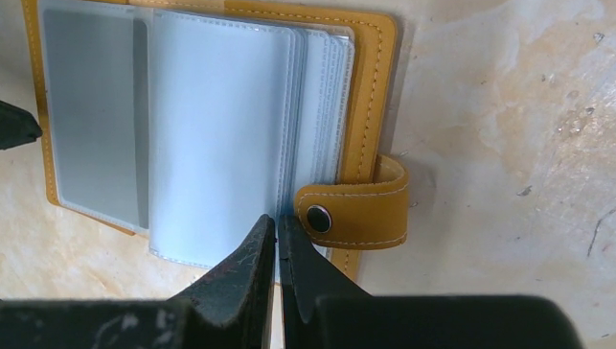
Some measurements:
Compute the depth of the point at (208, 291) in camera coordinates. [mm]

Roughly 80 mm.

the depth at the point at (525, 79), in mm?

Estimated at 115 mm.

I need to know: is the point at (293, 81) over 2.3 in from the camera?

yep

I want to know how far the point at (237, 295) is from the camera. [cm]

Depth: 7.8 cm.

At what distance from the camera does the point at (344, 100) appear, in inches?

It's 5.0 in away.

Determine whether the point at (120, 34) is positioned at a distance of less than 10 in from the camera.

yep

